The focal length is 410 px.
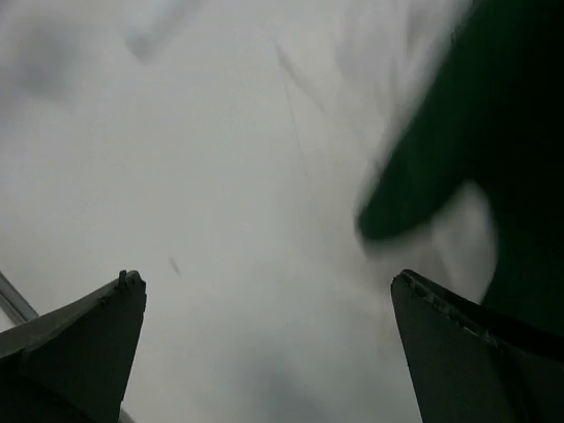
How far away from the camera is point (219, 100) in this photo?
394 millimetres

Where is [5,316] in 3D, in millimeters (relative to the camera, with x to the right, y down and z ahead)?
(-278, 106, 398)

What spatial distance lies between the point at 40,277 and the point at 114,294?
350 millimetres

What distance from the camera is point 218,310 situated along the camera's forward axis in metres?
0.319

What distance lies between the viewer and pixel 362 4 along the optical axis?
1.213 feet

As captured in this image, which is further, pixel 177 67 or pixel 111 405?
pixel 177 67

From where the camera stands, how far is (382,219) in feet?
0.952

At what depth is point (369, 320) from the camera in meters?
0.275

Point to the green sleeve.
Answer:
(515, 99)

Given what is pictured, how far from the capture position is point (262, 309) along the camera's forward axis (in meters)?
0.306

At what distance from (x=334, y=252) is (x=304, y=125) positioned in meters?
0.116

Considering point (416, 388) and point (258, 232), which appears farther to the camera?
point (258, 232)

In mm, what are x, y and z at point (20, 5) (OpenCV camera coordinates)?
(-406, -319, 619)

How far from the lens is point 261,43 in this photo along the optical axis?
0.399 meters

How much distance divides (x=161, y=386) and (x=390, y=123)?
27.3cm

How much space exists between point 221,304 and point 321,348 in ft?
0.285

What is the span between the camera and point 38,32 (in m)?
0.569

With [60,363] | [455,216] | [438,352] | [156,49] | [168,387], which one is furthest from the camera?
[156,49]
